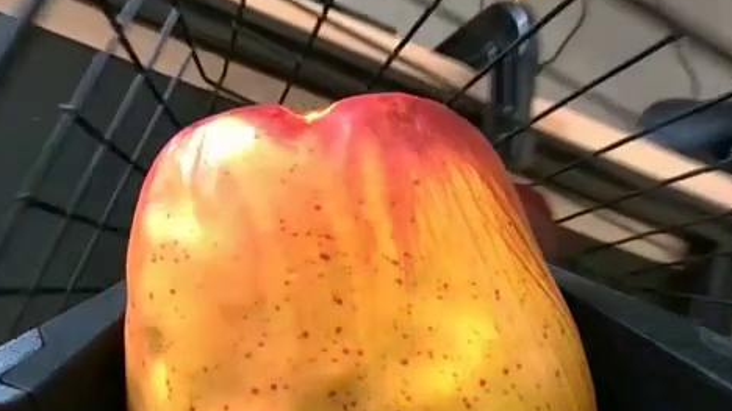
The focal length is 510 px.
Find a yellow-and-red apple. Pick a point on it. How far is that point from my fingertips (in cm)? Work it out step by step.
Where the fingertips would meet: at (364, 296), depth ~ 10.9 cm
Yellow-and-red apple: at (349, 302), depth ~ 6.4 cm
Forward = object depth - fingertip depth = 6.4 - 10.9 = -4.5 cm
Right of the fingertips ~ -0.6 cm
Down from the fingertips ~ -0.7 cm
Total distance = sqrt(forward**2 + right**2 + down**2) = sqrt((-4.5)**2 + (-0.6)**2 + (-0.7)**2) = 4.6 cm
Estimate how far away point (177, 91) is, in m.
0.243
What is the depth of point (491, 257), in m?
0.068
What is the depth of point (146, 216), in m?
0.071
